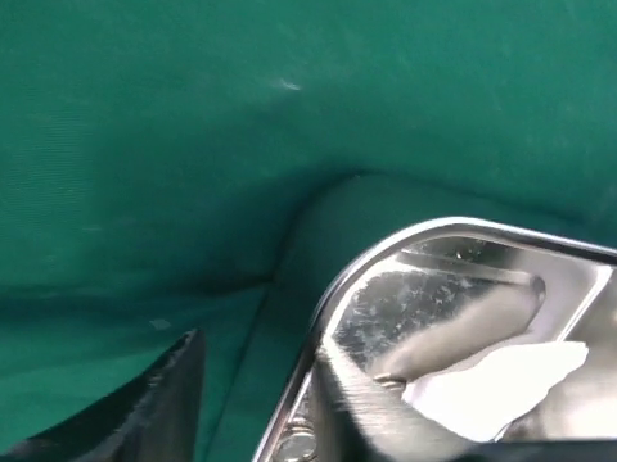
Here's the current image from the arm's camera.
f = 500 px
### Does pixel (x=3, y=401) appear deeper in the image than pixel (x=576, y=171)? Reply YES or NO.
NO.

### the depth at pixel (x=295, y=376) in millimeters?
127 mm.

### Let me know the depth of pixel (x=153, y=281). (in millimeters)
151 mm.

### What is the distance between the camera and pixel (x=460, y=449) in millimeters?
63 mm.

